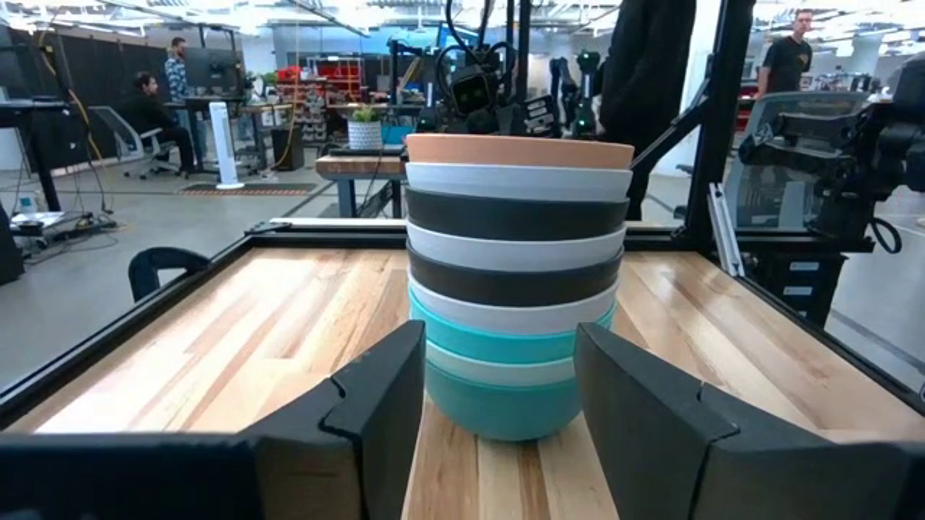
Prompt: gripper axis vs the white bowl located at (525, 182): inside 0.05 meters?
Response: Yes

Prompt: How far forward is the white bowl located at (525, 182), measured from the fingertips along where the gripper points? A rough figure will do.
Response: 14 centimeters

